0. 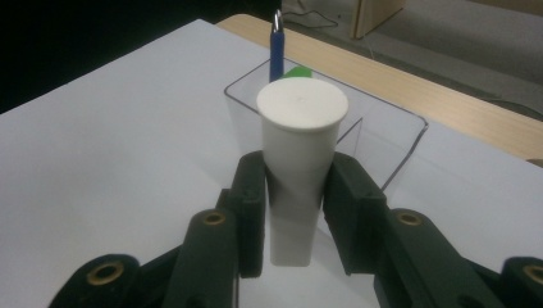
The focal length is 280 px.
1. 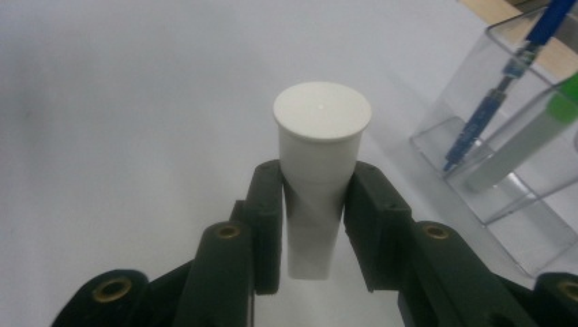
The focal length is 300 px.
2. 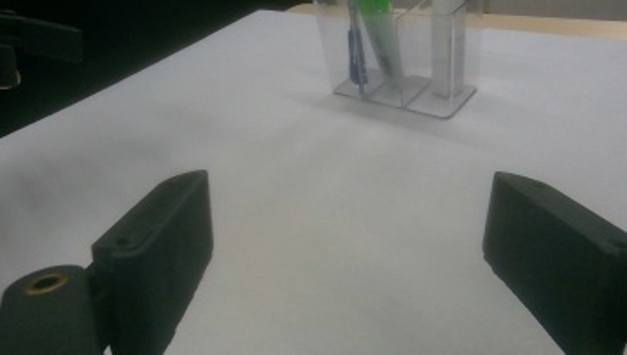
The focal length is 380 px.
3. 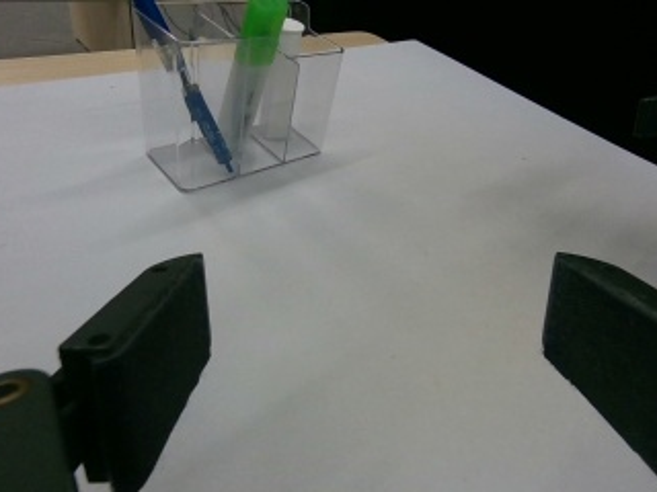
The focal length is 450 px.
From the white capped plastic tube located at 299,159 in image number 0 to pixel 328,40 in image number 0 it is 187.6 cm.
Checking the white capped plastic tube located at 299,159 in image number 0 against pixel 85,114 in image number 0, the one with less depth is the white capped plastic tube located at 299,159 in image number 0.
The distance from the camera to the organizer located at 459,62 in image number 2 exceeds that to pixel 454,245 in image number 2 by 6.8 cm.
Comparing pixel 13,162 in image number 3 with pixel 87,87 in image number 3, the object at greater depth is pixel 87,87 in image number 3.
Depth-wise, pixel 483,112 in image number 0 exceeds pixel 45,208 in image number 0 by 7.1 cm.
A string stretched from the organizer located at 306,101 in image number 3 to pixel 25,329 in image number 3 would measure 22.1 cm.
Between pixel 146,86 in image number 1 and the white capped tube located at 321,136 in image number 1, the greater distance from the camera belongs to pixel 146,86 in image number 1.
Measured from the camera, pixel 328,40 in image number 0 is 176.7 cm away.
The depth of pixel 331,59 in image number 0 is 43.9 cm.
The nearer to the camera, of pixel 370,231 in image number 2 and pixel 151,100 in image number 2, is pixel 370,231 in image number 2.
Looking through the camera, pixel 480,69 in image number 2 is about 36.4 cm away.
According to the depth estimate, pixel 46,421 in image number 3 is 5.7 cm from the camera.
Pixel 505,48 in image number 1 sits 14.9 cm from the camera.
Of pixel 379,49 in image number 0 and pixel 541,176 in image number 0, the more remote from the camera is pixel 379,49 in image number 0.
